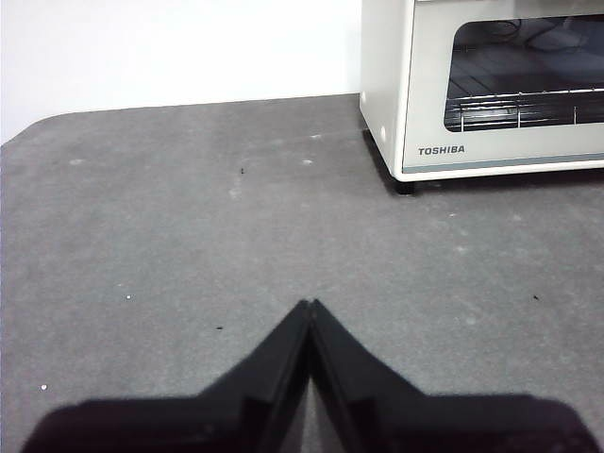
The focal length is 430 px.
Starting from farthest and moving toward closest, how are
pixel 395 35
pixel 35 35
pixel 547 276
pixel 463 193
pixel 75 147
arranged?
pixel 35 35 → pixel 75 147 → pixel 463 193 → pixel 395 35 → pixel 547 276

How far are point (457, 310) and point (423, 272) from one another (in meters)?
0.043

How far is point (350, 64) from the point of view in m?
0.679

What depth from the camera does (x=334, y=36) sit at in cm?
65.5

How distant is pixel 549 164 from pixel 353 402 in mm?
393

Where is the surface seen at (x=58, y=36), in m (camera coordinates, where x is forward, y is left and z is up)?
(0.629, 0.366, 0.280)

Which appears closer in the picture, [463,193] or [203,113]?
[463,193]

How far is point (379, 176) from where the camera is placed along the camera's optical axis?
0.455 metres

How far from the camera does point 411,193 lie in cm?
42.2

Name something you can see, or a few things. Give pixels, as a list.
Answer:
- oven (486, 85)

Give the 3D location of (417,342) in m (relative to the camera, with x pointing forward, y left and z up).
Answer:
(0.267, -0.067, -0.071)

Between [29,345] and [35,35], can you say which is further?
[35,35]

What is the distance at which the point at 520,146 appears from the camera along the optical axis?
38.3 cm

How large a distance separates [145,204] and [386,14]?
0.288 metres

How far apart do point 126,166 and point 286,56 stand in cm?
30.6

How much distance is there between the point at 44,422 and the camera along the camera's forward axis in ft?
0.181

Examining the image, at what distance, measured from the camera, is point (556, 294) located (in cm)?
29.5

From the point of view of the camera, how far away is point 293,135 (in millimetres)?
567
